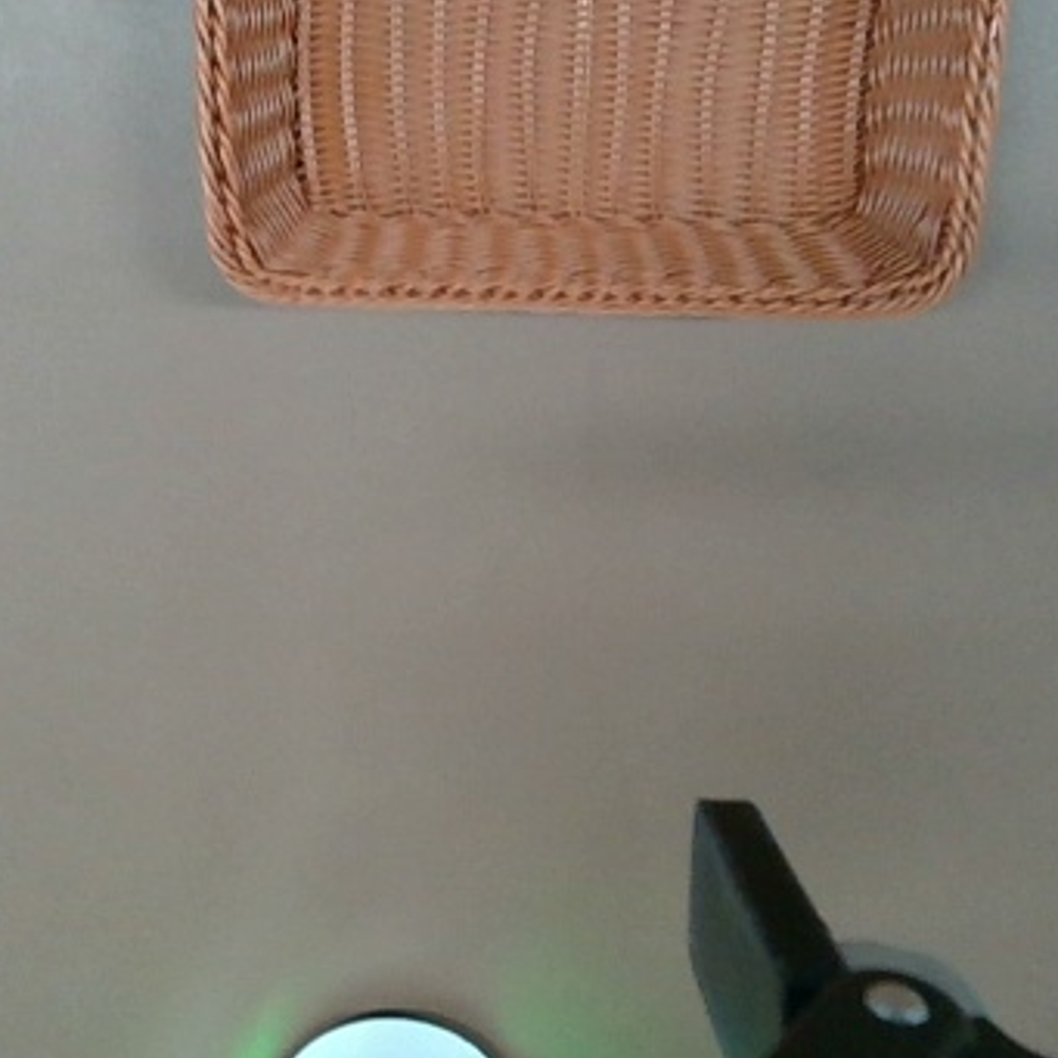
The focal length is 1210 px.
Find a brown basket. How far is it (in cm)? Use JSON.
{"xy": [603, 10], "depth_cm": 56.3}
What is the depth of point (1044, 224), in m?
0.590
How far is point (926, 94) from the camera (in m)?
0.536
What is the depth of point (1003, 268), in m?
0.595
